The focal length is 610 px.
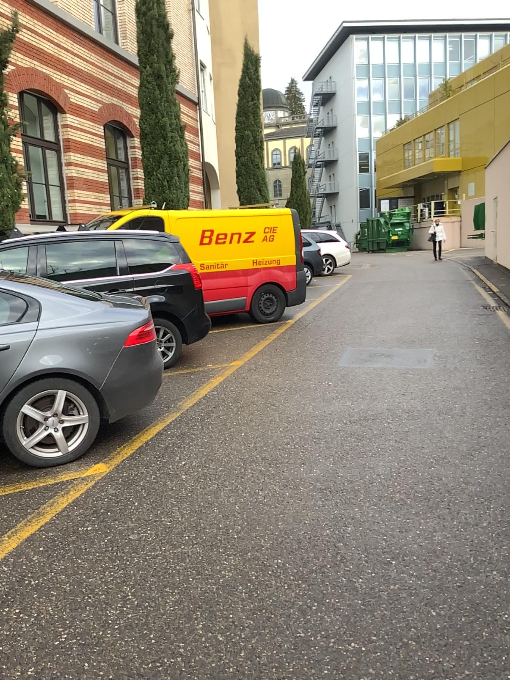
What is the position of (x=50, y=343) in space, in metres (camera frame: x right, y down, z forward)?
(-1.38, 0.02, 4.11)

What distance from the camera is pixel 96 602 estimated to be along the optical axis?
8.52ft

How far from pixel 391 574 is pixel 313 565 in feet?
1.15

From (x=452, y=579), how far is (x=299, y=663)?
2.77 ft

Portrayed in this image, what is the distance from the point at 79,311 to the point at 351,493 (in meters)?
2.47

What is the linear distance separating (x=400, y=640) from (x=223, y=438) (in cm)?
241

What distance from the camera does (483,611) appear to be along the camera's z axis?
8.06 feet

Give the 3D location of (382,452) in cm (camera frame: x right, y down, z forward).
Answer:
(87, 77, 420)

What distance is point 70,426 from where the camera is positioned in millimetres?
4205

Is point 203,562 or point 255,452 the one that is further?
point 255,452

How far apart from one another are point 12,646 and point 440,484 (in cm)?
244

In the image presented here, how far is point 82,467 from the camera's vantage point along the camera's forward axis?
4099mm

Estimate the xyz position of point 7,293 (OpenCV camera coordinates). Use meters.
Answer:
(-1.88, -0.35, 4.63)

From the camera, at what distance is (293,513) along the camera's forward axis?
3361 millimetres

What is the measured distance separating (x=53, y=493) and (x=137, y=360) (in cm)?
115

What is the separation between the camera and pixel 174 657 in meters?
2.27

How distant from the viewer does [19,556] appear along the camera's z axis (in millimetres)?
2997

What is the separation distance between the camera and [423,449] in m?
4.20

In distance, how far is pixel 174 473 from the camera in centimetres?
395
